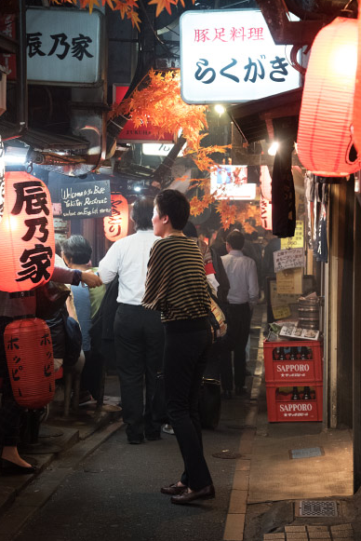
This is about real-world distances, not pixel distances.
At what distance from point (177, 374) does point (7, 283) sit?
2.10 meters

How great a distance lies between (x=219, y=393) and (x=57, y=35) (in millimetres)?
6788

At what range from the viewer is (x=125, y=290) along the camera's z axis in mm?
10670

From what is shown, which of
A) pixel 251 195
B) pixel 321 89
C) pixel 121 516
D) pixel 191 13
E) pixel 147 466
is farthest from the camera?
pixel 251 195

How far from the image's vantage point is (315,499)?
25.2 ft

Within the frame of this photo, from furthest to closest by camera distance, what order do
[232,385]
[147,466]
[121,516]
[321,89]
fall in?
[232,385]
[147,466]
[121,516]
[321,89]

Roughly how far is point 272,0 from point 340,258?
522 centimetres

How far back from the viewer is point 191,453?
25.4 ft

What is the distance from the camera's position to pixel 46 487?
27.5 ft

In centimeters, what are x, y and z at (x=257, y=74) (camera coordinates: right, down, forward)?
(112, -288, 1105)

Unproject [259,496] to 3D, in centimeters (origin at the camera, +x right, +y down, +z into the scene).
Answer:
(83, 238, 802)

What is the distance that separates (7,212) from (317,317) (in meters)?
6.48

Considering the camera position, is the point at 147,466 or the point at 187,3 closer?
the point at 147,466

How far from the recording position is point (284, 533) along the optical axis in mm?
6734

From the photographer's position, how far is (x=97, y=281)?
968 centimetres

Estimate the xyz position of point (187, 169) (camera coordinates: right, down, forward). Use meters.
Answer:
(0.28, -4.02, 30.21)

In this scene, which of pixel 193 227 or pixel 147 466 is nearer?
pixel 147 466

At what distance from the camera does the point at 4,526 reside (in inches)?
283

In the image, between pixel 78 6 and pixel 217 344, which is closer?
pixel 217 344

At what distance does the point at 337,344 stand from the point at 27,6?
7899 millimetres

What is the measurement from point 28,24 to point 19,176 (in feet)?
17.8

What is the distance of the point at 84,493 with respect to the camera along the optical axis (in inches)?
326

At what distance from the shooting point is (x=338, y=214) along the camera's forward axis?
10810 mm
